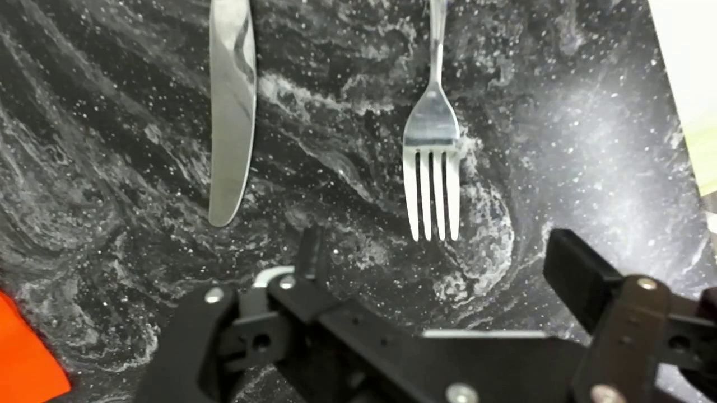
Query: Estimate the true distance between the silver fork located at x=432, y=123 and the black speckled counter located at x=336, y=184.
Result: In the real scene, the silver fork located at x=432, y=123 and the black speckled counter located at x=336, y=184 are separated by 5.5 cm, point to point.
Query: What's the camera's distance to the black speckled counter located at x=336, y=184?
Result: The camera sees the black speckled counter located at x=336, y=184 at a depth of 20.3 cm.
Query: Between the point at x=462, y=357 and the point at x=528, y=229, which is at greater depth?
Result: In this photo, of the point at x=462, y=357 and the point at x=528, y=229, the more distant one is the point at x=528, y=229.
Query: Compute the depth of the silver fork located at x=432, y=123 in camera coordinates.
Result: The distance between the camera and the silver fork located at x=432, y=123 comes out to 19.3 cm.
